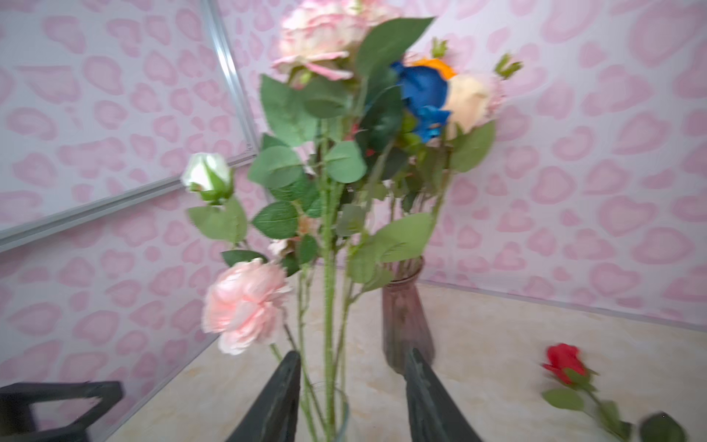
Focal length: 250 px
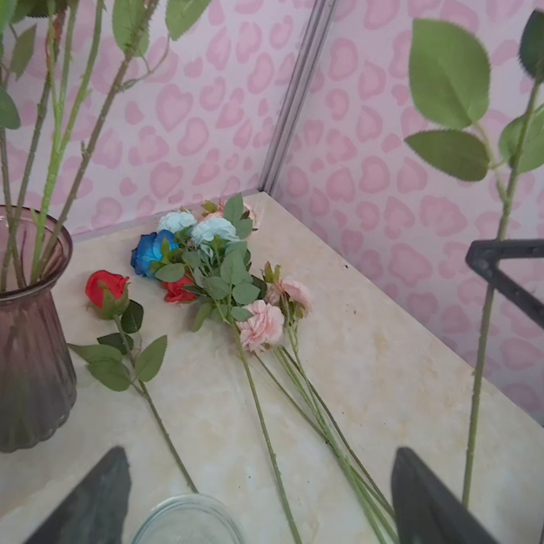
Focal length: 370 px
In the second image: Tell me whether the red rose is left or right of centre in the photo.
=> left
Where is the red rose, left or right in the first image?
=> right
